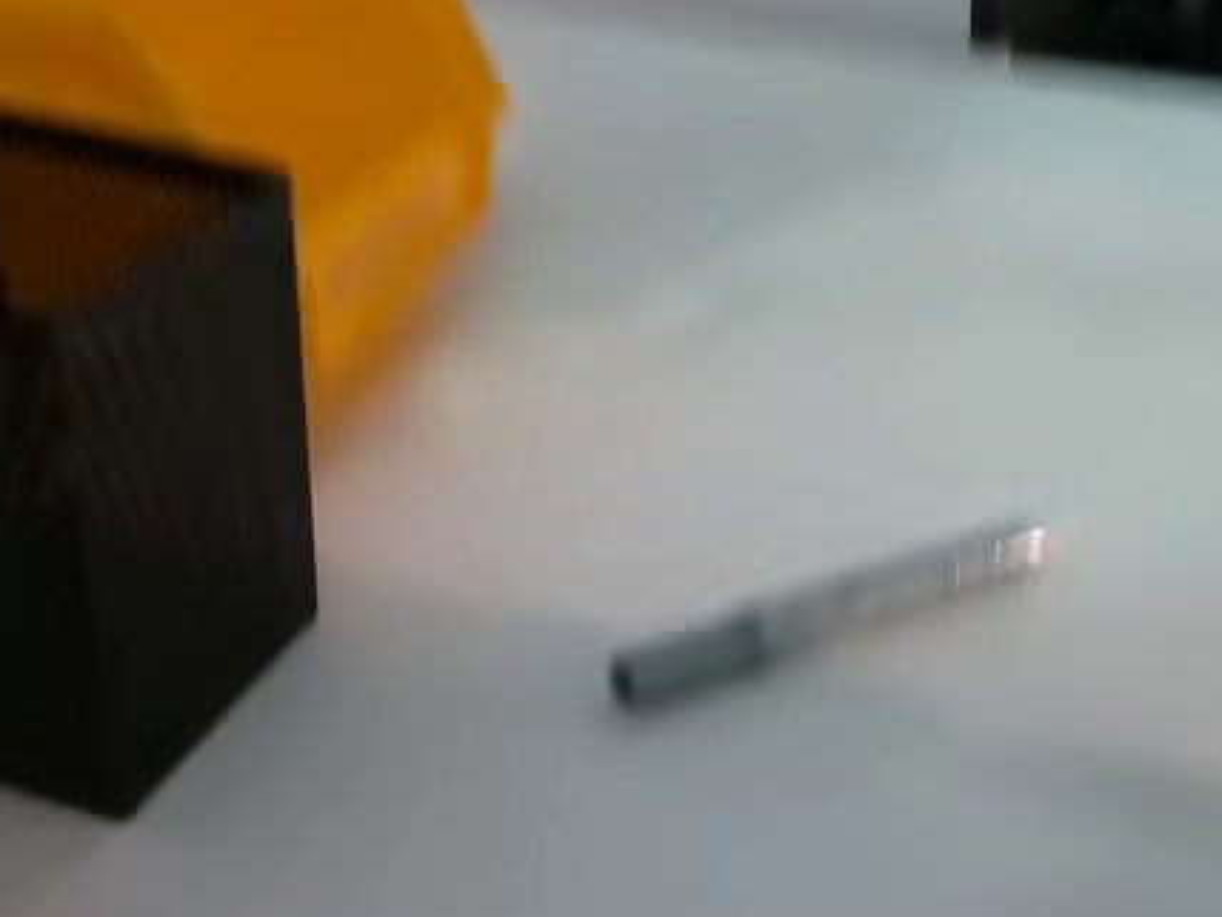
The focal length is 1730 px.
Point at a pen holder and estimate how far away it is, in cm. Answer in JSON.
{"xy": [78, 461], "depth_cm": 28.5}
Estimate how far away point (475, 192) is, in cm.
51.1
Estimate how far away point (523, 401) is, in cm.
49.5
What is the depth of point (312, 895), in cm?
32.1
